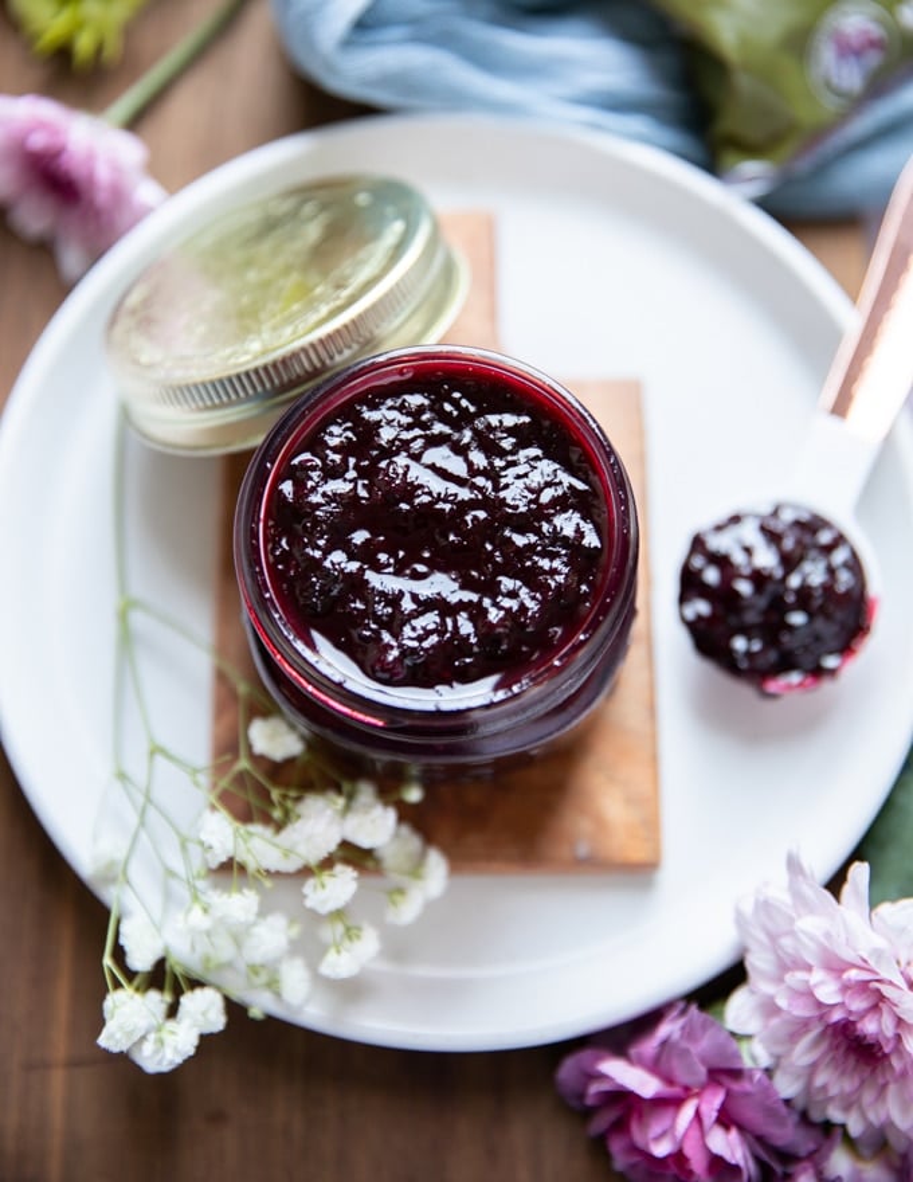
(1) Could a parallel gripper set to 65 mm close around the wooden coaster located at column 611, row 744?
Solution: Nope
(2) Would you mind estimating how wide the glass jar rim located at column 453, row 696 is, in millimetres? Just the number.
Solution: 71
(3) From this photo, how wide is the dollop of jam on spoon located at column 775, row 598, in millimetres? Just the number.
Solution: 38
(4) Give your best guess for how wide the glass jar located at column 435, row 563 is. (Unit: millimetres) Just the number.
Solution: 76
(5) Measure the wooden coaster located at column 611, row 744 for me, longest side. (Unit: millimetres) Just the number.
Solution: 129
(6) how long the gold metal jar lid located at column 278, row 308 in real life
(Unit: millimetres) Just the number.
Solution: 70
(7) Planning a pinch grasp on the small white flower located at column 368, row 818: how wide is it, in millimetres? Just the number.
Solution: 10
